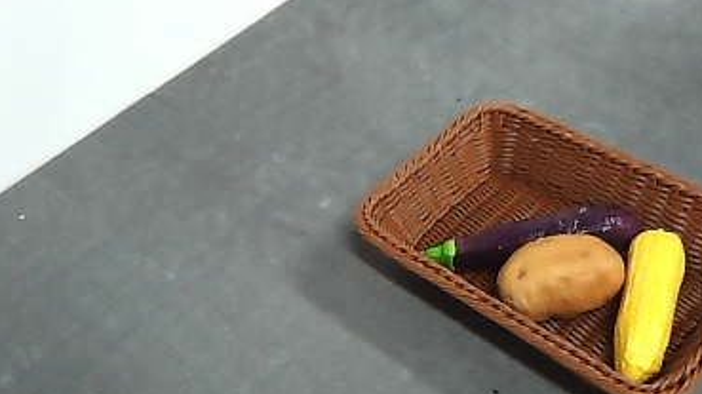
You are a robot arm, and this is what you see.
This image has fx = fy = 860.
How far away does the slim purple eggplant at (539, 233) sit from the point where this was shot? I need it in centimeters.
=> approximately 68.5cm
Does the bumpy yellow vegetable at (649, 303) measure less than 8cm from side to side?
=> yes
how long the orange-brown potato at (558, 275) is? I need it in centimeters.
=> approximately 9.6cm
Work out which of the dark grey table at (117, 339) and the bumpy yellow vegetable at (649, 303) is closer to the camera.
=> the bumpy yellow vegetable
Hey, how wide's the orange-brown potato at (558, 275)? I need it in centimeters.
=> approximately 6.2cm
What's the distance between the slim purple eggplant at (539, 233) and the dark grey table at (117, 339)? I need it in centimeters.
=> approximately 35.9cm
